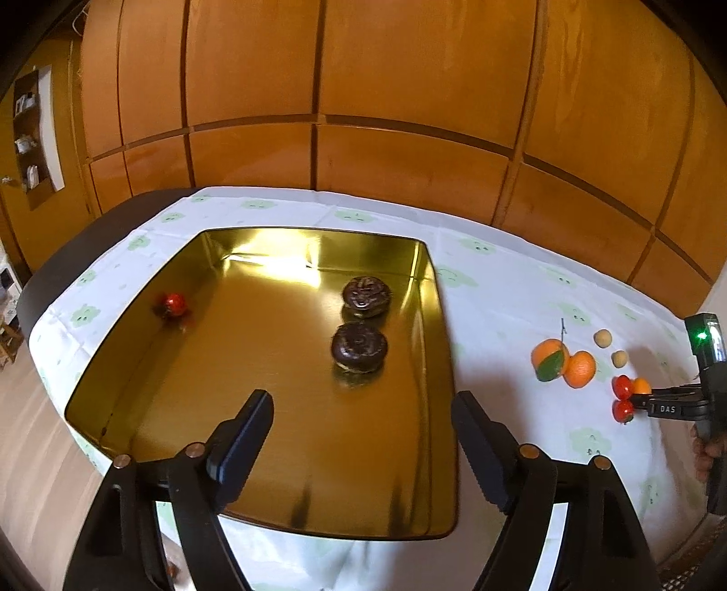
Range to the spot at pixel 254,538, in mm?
I'd estimate 127 mm.
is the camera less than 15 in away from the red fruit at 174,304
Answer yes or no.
Yes
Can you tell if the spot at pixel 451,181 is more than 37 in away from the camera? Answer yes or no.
No
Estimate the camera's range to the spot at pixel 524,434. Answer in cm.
About 19.2 cm.
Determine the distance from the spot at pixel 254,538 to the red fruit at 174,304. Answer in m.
They're about 0.229 m apart.
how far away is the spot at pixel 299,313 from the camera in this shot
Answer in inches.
Roughly 10.7 in.
